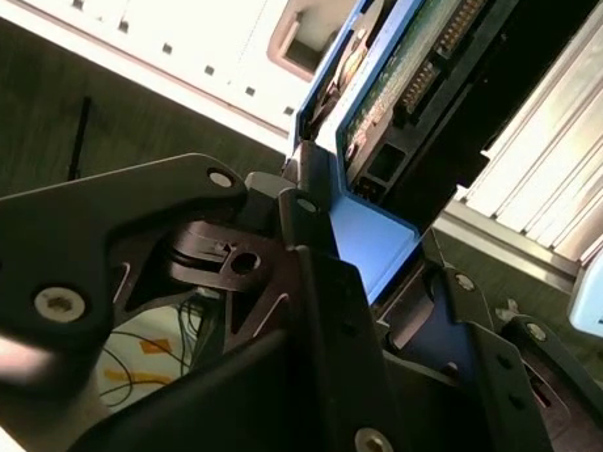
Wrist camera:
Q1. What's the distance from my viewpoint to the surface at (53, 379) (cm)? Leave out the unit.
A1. 6.7

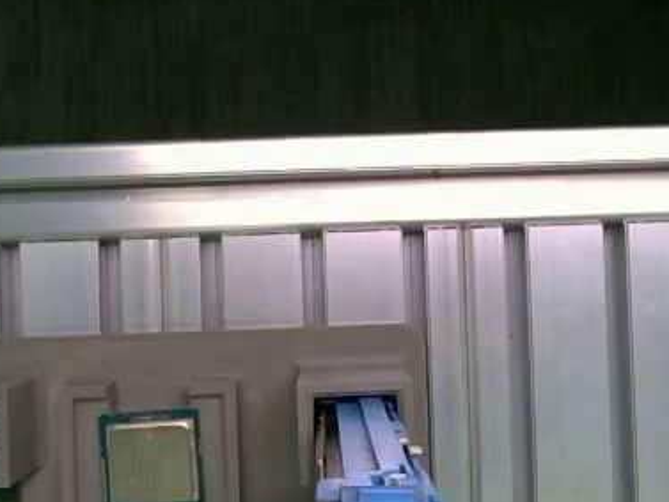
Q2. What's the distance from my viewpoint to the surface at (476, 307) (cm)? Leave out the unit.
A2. 27.6

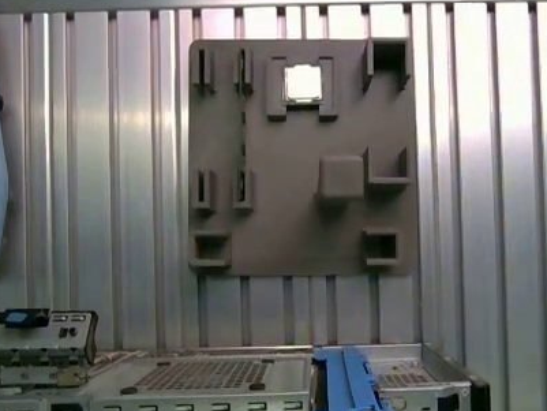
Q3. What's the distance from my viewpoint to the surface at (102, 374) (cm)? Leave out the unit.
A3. 39.7

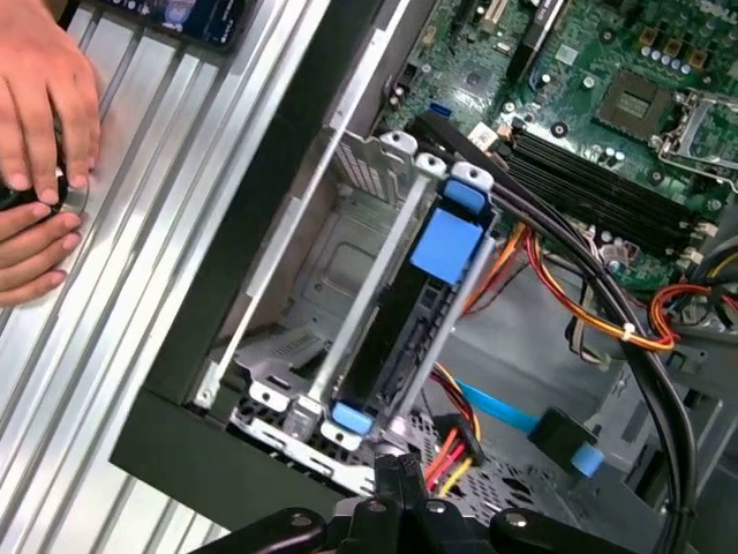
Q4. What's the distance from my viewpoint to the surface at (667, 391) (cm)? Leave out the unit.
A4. 22.6

